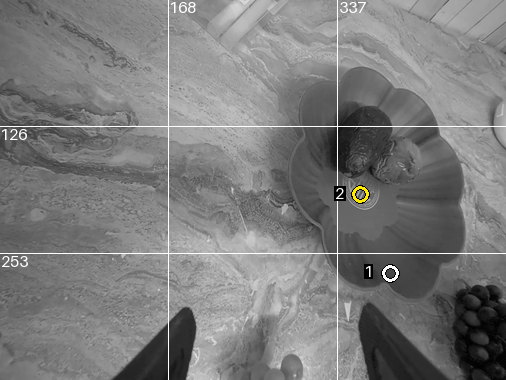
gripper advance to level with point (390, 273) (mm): 112
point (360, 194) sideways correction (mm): right: 110
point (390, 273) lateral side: right
